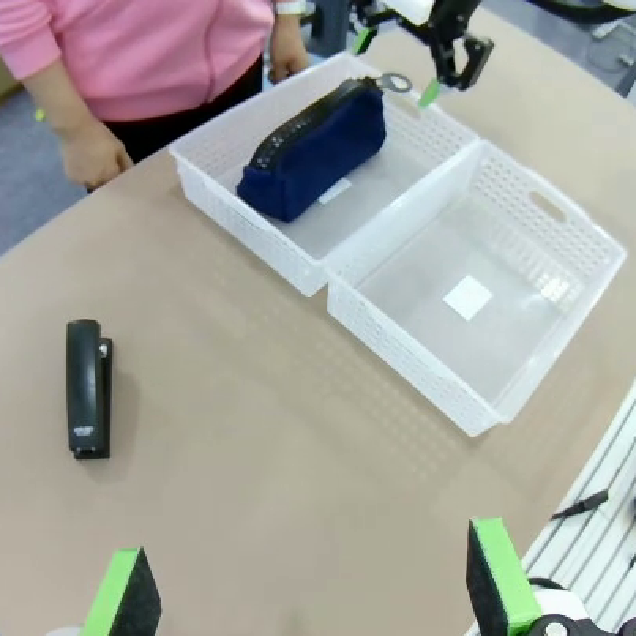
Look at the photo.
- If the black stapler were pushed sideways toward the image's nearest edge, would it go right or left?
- Left
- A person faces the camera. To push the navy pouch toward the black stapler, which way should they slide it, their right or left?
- Right
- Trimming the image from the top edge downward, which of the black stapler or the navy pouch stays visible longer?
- The black stapler
